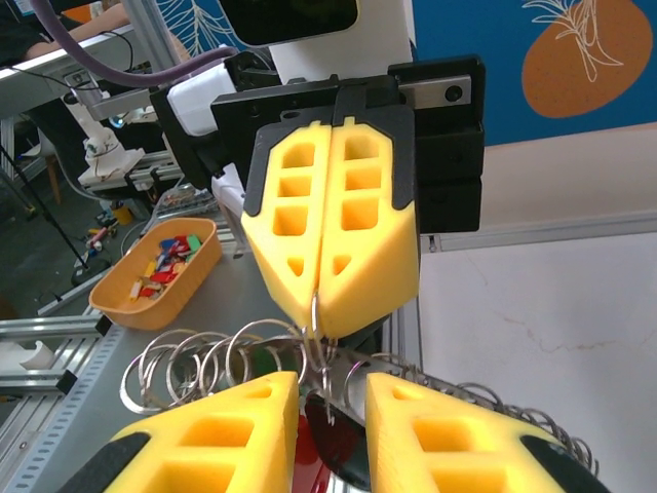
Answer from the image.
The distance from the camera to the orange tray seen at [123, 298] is 75 cm.
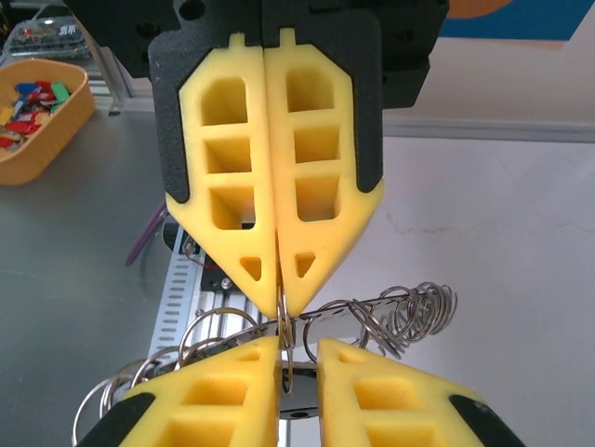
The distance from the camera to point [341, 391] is 7 cm.
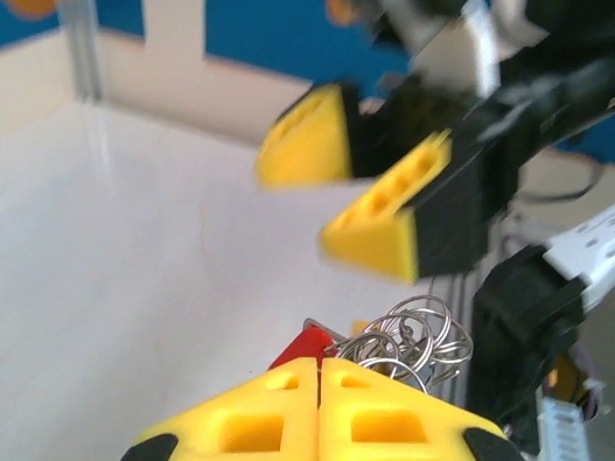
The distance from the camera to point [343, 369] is 9 cm.
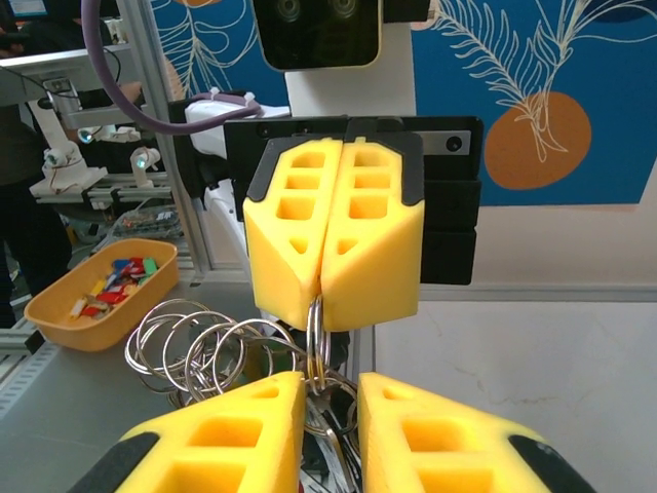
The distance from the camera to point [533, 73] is 58 cm.
